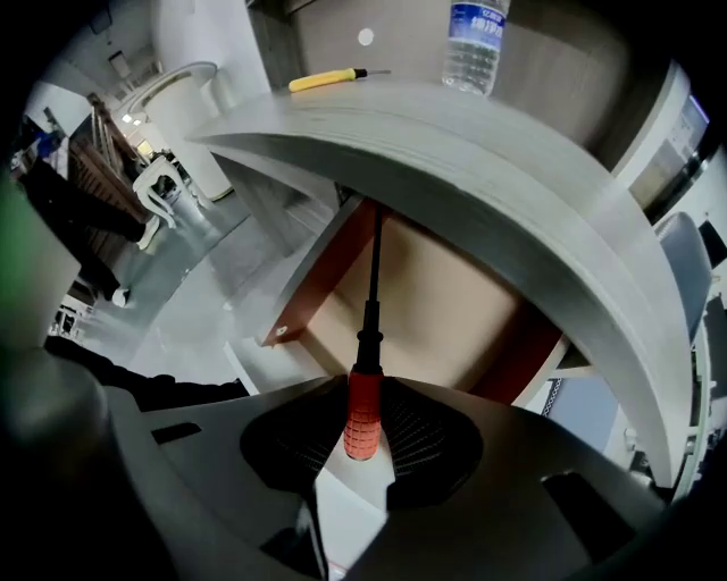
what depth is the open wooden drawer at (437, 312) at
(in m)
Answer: The z-distance from the camera to the open wooden drawer at (437, 312) is 0.149 m.
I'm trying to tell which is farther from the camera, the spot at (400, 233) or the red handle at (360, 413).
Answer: Given the spot at (400, 233) and the red handle at (360, 413), the farther one from the lens is the spot at (400, 233).
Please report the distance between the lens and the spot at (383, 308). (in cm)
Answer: Seen from the camera, the spot at (383, 308) lies at a depth of 16.3 cm.
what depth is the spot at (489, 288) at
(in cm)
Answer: Relative to the camera, the spot at (489, 288) sits at a depth of 13.7 cm.
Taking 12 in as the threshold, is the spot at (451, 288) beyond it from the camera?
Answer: nope
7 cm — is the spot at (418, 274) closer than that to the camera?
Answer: nope
